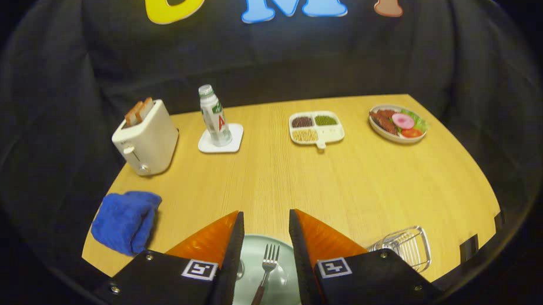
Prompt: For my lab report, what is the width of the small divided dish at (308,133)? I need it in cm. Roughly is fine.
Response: Just about 15 centimetres.

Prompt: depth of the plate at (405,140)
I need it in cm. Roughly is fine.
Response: Approximately 42 centimetres.

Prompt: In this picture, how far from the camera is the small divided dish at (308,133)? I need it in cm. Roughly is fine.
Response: The camera is 51 centimetres from the small divided dish at (308,133).

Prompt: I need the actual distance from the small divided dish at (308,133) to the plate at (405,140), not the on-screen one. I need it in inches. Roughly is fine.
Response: Straight line: 11 inches.

